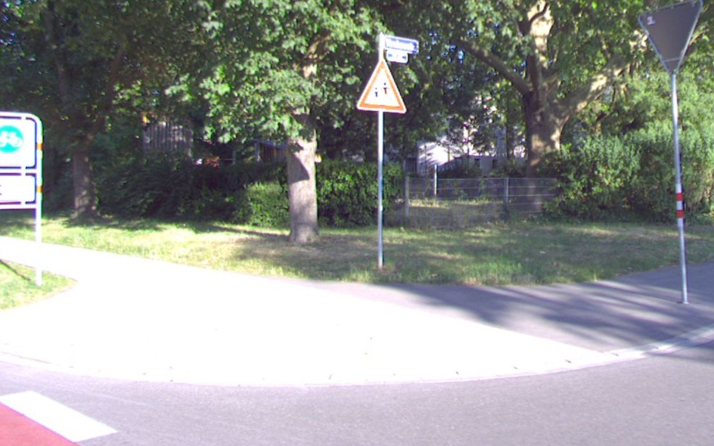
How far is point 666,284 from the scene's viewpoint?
966cm

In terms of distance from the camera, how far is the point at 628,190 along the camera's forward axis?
18542 mm

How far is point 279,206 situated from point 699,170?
33.6 ft

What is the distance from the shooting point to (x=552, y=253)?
11532 millimetres

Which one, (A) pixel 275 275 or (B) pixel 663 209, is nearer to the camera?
(A) pixel 275 275

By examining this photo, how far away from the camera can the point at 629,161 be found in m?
17.6

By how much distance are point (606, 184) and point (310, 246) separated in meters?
8.56

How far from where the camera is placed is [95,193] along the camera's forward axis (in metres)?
22.5

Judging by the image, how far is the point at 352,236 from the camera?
1440 cm

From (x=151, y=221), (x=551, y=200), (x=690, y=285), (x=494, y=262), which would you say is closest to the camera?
(x=690, y=285)

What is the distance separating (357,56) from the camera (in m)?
12.8

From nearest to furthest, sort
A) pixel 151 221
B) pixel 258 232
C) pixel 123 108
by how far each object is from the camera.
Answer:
pixel 258 232
pixel 151 221
pixel 123 108

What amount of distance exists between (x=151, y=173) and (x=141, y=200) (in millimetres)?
843

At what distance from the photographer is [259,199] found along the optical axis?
60.3 feet

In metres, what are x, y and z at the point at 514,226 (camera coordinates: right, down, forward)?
(3.55, 0.09, 16.74)

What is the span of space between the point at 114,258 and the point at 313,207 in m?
3.46

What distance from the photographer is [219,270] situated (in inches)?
459

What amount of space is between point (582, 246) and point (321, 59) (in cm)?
557

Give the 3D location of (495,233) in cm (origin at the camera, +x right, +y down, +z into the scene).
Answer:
(280, 22, 1512)

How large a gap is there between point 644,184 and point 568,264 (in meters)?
7.86

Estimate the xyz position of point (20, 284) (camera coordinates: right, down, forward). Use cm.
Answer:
(-445, 77, 1111)

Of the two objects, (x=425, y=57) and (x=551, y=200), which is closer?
(x=425, y=57)

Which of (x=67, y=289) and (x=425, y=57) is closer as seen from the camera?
(x=67, y=289)
